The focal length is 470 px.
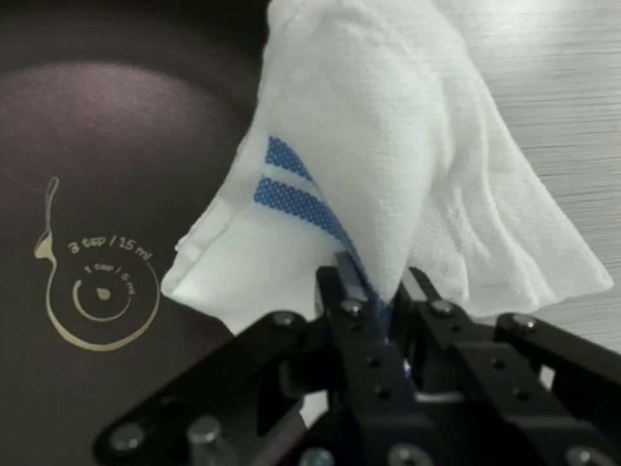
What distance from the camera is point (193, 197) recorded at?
0.824 feet

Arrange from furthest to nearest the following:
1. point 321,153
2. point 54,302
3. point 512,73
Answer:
point 512,73 → point 54,302 → point 321,153

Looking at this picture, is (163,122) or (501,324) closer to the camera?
(501,324)

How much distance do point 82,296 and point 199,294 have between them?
3.62 inches

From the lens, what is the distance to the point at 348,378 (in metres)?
0.094

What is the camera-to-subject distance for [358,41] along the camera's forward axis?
0.148 meters

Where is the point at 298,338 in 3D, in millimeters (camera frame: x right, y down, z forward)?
(-3, 25, 114)

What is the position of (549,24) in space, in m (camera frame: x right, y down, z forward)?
(0.133, -0.117, 0.276)

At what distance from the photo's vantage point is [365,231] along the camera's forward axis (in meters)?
0.155

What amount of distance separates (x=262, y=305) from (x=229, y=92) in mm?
116

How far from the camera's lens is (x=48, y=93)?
229 millimetres

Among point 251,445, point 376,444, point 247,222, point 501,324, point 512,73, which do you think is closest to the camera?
point 376,444

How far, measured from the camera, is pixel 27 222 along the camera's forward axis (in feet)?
0.771

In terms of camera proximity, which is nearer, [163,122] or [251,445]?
[251,445]

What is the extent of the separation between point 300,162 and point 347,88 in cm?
3.0

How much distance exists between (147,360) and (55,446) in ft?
0.221

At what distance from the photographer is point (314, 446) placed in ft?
0.280

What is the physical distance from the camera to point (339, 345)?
111 mm

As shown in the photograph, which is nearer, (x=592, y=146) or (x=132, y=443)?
(x=132, y=443)

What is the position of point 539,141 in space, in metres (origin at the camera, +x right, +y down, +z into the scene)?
(0.131, -0.053, 0.284)

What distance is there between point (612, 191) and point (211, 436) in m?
0.297

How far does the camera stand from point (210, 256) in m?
0.189

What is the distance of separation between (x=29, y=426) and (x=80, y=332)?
58 mm
